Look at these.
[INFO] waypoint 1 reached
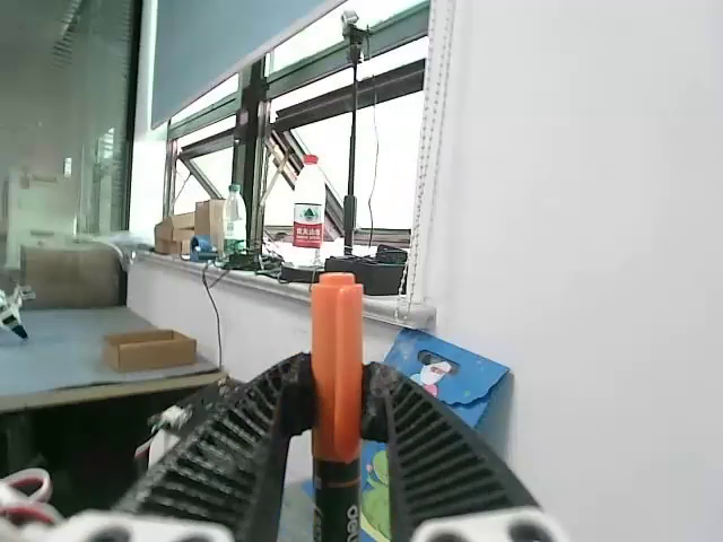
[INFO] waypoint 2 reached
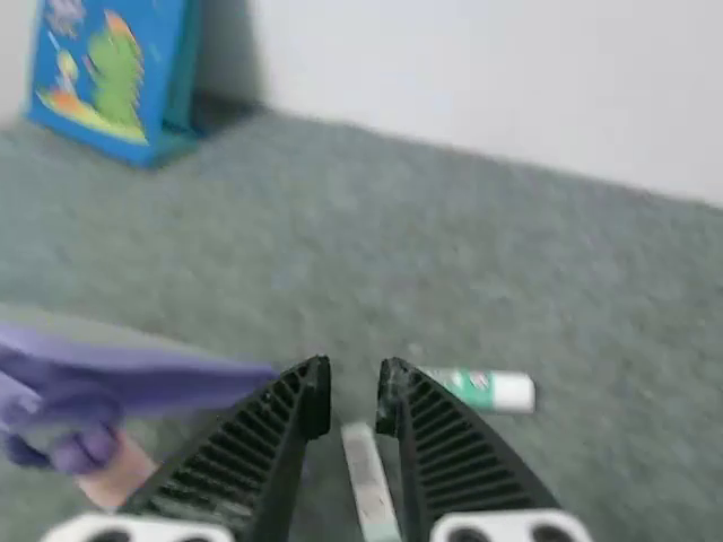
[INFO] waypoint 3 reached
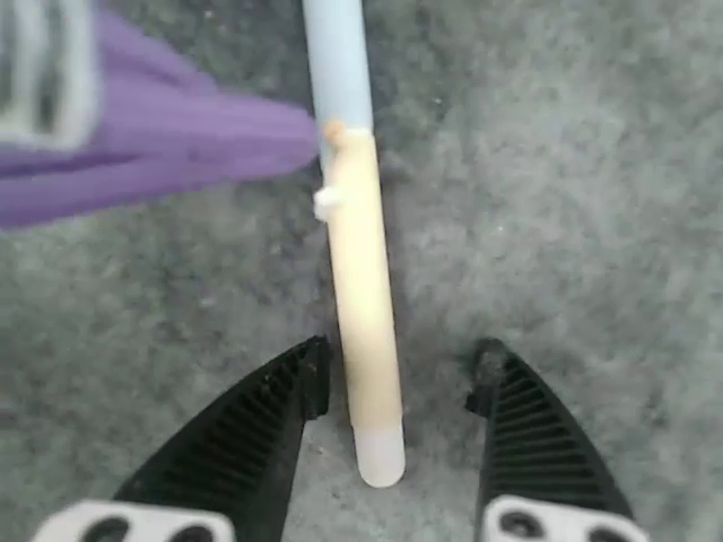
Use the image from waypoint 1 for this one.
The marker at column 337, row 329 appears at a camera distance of 12.5 cm.
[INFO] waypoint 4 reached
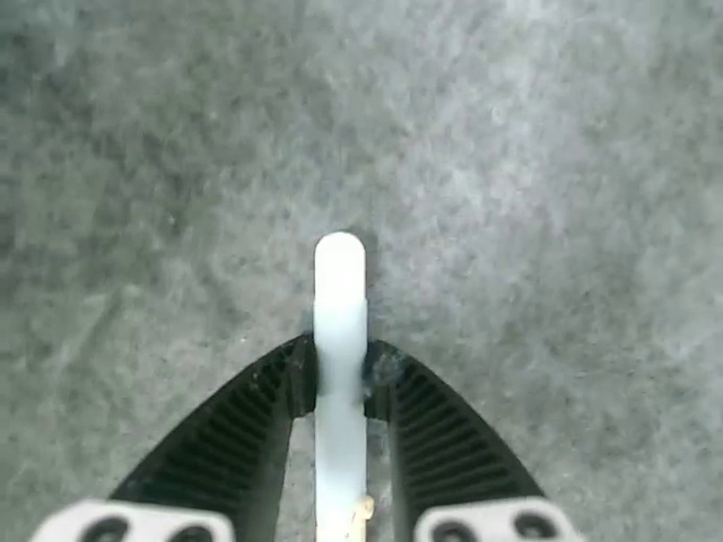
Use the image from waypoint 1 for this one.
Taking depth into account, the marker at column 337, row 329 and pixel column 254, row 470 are 4.4 cm apart.
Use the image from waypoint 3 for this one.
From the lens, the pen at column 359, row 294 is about 11.4 cm away.
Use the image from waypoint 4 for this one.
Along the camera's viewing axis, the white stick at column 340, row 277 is 11.6 cm out.
